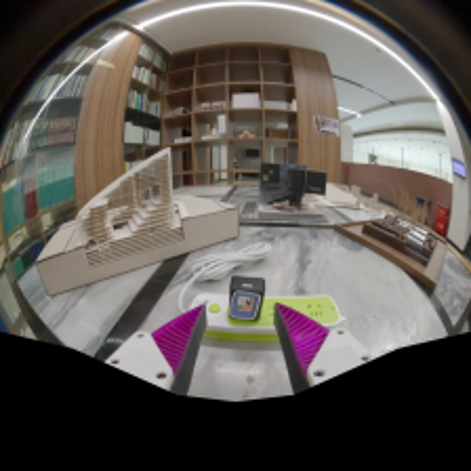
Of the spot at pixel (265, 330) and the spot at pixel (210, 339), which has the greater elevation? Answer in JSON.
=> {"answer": "spot at pixel (265, 330)"}
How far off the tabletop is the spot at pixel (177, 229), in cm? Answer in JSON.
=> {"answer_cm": 6.6}
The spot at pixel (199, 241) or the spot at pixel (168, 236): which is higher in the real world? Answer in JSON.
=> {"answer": "spot at pixel (168, 236)"}
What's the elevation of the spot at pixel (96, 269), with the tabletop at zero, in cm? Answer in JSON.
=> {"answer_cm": 3.1}
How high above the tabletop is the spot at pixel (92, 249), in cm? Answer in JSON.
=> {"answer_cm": 7.5}
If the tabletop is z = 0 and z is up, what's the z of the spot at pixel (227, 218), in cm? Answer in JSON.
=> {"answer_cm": 6.4}
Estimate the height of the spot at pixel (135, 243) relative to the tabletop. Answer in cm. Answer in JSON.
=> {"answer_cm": 6.0}
